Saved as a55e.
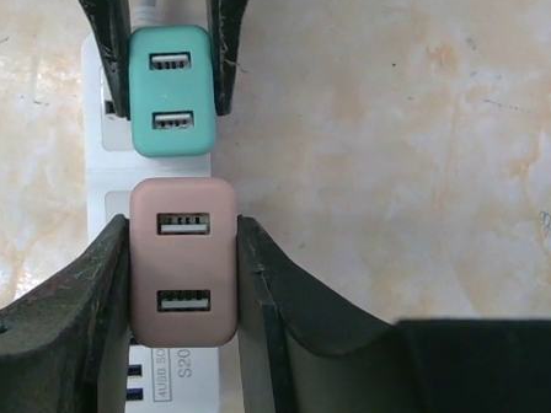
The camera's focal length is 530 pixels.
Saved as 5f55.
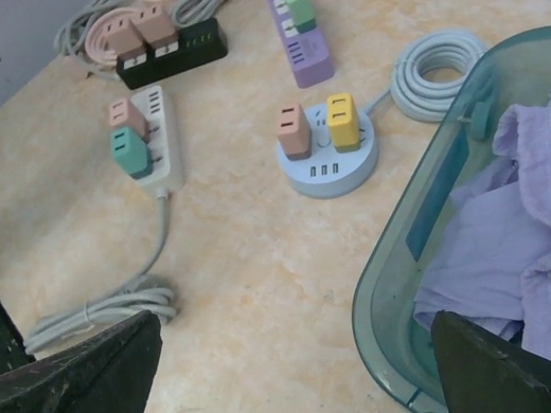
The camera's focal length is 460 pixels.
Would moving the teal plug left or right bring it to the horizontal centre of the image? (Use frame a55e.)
right
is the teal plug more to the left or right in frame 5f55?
left
